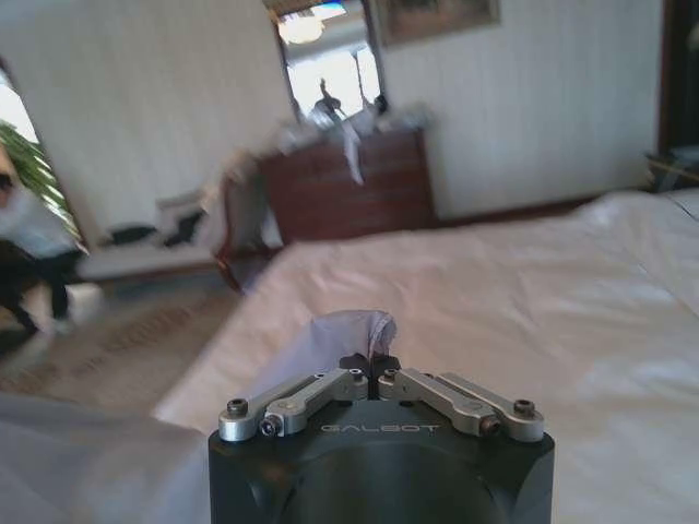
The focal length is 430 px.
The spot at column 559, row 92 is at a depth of 9.8 feet.
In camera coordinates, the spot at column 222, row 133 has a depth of 11.5 feet.
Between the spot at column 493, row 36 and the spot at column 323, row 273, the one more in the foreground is the spot at column 323, row 273.
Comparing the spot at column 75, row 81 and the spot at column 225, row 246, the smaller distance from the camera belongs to the spot at column 225, row 246.
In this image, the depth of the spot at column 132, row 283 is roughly 12.8 feet.
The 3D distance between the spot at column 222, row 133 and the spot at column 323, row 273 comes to 8.4 feet.
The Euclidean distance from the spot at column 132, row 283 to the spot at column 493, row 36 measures 11.7 feet.
